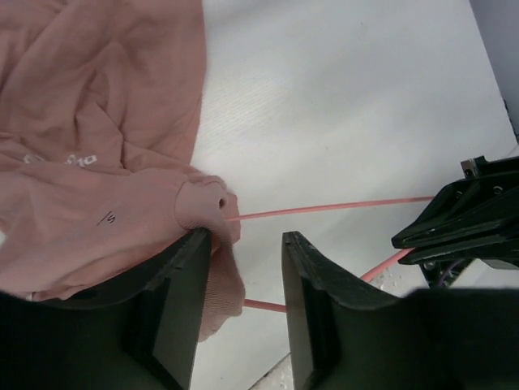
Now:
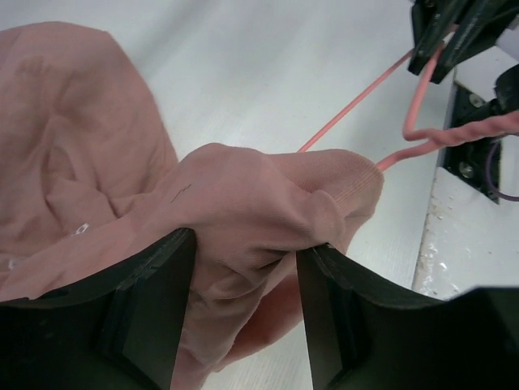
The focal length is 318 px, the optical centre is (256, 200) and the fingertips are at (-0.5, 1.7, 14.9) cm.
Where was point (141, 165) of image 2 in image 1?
[164, 125]
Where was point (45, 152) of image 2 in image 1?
[93, 71]
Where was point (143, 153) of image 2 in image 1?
[170, 115]
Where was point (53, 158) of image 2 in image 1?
[97, 80]
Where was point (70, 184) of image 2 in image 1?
[99, 112]
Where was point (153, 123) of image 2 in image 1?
[193, 92]
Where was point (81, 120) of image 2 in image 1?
[135, 58]
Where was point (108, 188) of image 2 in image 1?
[128, 129]
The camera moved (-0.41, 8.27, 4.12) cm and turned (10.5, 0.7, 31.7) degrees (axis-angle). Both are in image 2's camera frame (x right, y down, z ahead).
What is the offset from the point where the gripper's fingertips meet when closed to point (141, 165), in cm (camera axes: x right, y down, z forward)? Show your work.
In image 1: (164, 125)
Lens distortion: small
Corrected for the turn = (164, 125) rotated by (-10.5, -0.7, -31.7) degrees = (151, 241)
Shift in y = 241 - 165 = 76 px
Pixels from centre = 241 - 200 = 41 px
Depth = (focal length * move down - pixels from centre * move ahead) / shift = (318 * 8.27 - 41 * 4.12) / 76 = (2629.86 - 168.92) / 76 = 2460.94 / 76 = 32.4 cm
Right of the camera = (x - centre x) * depth / focal length = (141 - 256) * 32.4 / 318 = -11.7 cm
Down from the camera = (y - centre y) * depth / focal length = (165 - 200) * 32.4 / 318 = -3.6 cm
Offset = (right, down, depth) - fingertips = (-11.7, -3.6, 32.4) - (-0.5, 1.7, 14.9) = (-11.2, -5.3, 17.5) cm
If I closed now, would that point be between the fingertips? no
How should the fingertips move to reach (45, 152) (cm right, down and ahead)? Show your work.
In image 1: (93, 71)
Lens distortion: small
Corrected for the turn = (93, 71) rotated by (-10.5, -0.7, -31.7) degrees = (66, 233)
Shift in y = 233 - 152 = 81 px
Pixels from centre = 233 - 200 = 33 px
Depth = (focal length * move down - pixels from centre * move ahead) / shift = (318 * 8.27 - 33 * 4.12) / 81 = (2629.86 - 135.96) / 81 = 2493.9 / 81 = 30.8 cm
Right of the camera: about -20.8 cm
Down from the camera: about -4.7 cm
Offset = (right, down, depth) - fingertips = (-20.8, -4.7, 30.8) - (-0.5, 1.7, 14.9) = (-20.3, -6.4, 15.9) cm
If I closed now, would that point be between the fingertips? no
